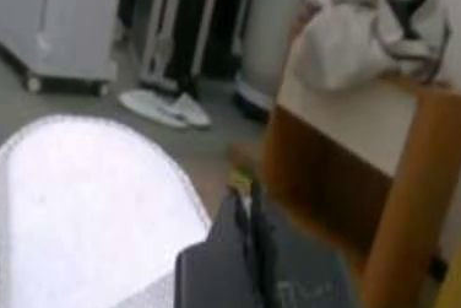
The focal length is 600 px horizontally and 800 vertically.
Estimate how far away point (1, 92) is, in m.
1.938
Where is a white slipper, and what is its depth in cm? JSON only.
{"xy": [146, 104], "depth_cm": 220.7}
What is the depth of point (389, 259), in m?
1.430
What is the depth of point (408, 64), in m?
1.302
